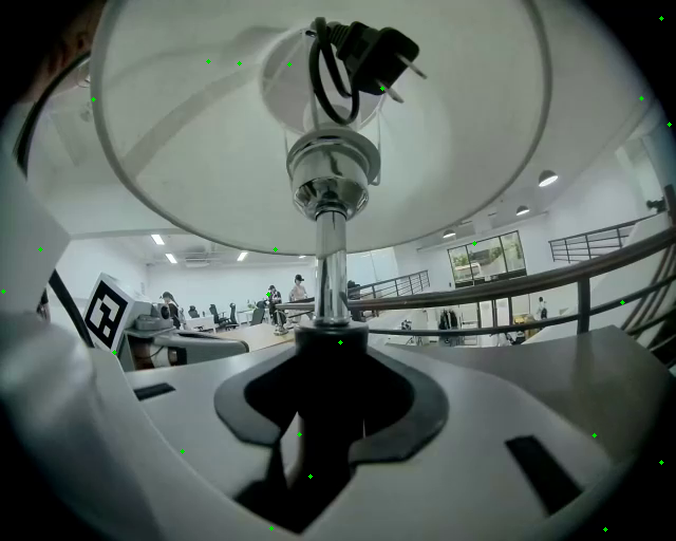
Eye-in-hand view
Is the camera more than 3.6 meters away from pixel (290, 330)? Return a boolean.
false
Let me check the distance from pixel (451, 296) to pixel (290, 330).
1.615 meters
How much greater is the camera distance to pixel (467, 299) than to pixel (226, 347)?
0.530 meters
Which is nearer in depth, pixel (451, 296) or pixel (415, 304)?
pixel (451, 296)
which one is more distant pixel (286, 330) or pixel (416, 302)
pixel (286, 330)
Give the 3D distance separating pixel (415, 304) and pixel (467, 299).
0.294 meters
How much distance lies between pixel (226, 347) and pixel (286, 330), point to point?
1.662 meters
